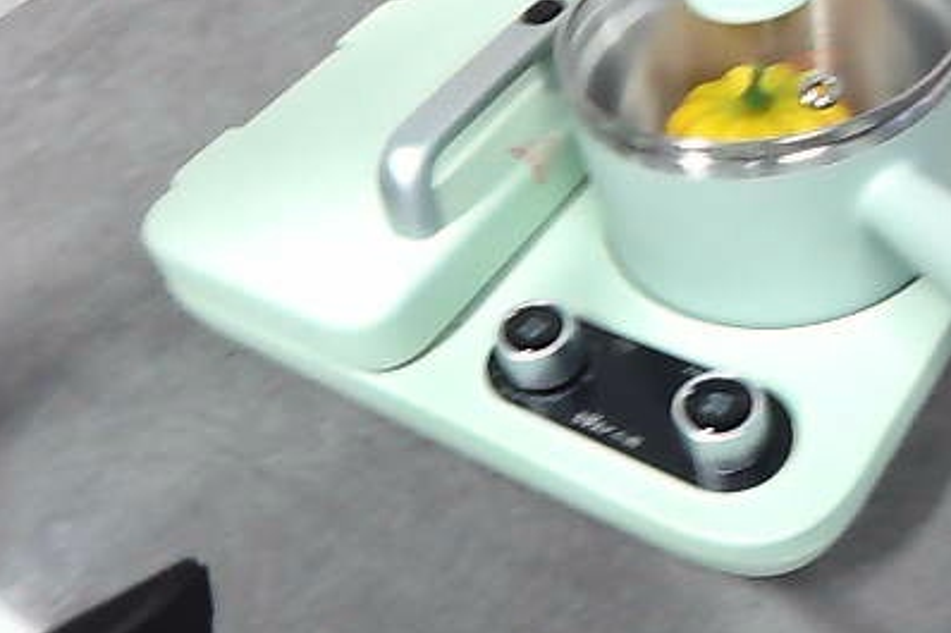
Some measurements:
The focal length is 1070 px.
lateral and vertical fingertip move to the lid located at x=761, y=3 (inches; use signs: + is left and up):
[-2.1, 1.7]
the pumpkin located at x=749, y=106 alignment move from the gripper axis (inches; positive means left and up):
[-2.2, 0.1]
